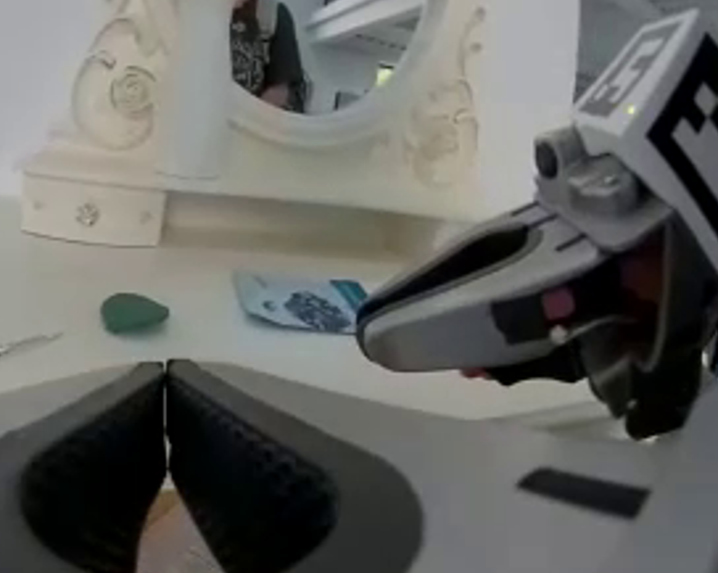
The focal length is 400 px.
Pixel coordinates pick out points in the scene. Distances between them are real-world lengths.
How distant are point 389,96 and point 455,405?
473mm

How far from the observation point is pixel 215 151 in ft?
1.432

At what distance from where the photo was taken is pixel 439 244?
24.34 inches

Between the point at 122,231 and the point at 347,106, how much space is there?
38.9 centimetres

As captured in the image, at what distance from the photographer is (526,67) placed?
736 mm

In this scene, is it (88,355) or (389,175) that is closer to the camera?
(88,355)

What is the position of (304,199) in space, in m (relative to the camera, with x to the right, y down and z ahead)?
(-0.063, -0.107, 0.496)

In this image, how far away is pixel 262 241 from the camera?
55.5 cm

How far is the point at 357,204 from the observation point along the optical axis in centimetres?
53.2

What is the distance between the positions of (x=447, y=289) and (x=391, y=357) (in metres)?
0.038

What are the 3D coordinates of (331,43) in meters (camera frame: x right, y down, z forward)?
(-0.016, -0.361, 0.552)

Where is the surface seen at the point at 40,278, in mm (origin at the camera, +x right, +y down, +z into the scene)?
(-276, 8, 283)

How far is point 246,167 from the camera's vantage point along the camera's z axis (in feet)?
1.775

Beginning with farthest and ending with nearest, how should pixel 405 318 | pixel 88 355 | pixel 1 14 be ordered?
pixel 1 14 > pixel 88 355 > pixel 405 318

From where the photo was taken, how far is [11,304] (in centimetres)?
23.5

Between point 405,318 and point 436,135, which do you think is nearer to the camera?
point 405,318

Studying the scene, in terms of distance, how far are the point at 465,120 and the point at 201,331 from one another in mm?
586

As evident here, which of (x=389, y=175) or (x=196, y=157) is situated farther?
(x=389, y=175)

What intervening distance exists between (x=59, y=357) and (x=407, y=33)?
67.1cm

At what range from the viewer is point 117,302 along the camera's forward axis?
0.281 meters

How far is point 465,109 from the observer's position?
0.687m

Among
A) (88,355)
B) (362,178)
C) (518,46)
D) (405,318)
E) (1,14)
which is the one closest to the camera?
(405,318)

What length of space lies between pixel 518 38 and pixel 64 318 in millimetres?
848
